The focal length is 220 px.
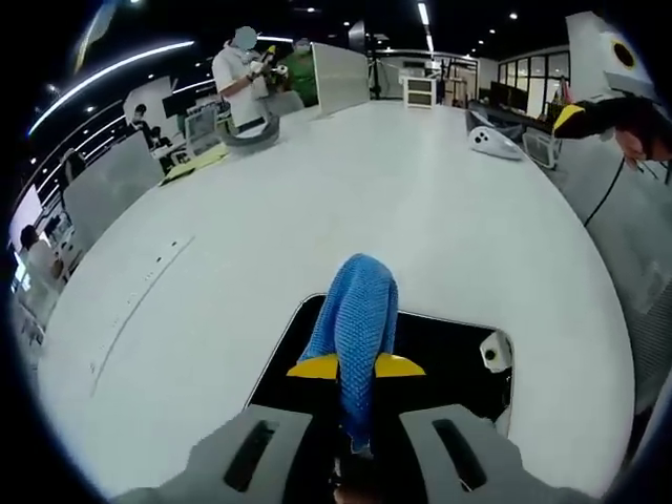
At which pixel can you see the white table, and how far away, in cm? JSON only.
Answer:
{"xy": [315, 210], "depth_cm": 26.3}

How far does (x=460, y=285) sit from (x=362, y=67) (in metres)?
1.514

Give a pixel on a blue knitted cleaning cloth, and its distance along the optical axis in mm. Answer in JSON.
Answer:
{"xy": [357, 315], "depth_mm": 107}

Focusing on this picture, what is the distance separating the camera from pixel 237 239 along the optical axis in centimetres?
23.7

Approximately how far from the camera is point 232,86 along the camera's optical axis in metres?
0.898

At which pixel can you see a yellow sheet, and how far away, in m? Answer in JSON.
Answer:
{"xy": [195, 166], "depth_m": 0.547}

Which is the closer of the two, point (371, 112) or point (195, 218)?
point (195, 218)

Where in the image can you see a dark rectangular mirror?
[457,352]

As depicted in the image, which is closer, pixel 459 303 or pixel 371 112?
pixel 459 303

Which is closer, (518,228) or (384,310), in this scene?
(384,310)

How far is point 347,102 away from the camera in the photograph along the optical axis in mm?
984

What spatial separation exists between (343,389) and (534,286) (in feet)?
0.639

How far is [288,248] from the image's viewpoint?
218 mm

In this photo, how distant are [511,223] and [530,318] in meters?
0.137

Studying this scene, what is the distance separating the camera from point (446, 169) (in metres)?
0.331

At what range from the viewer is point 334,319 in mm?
121

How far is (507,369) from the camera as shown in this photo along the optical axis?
10.7 cm

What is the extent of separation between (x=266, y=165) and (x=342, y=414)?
1.516ft

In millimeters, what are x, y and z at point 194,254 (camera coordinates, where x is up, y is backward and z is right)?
(3, -227, -191)

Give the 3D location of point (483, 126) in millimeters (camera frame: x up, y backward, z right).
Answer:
(340, -426, 351)

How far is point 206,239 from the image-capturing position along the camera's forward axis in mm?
247
